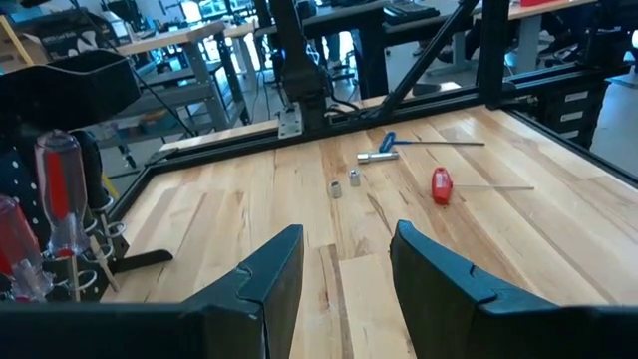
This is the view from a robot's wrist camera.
the depth move for the small black bin near [65, 95] to reach the screwdriver near [442, 179], relative to the camera, is farther
Relative to the screwdriver near [442, 179], the small black bin near [65, 95] is on the left in the image.
Looking at the image, the screwdriver near [442, 179] is positioned relative to the small black bin near [65, 95] in this vertical direction: down.
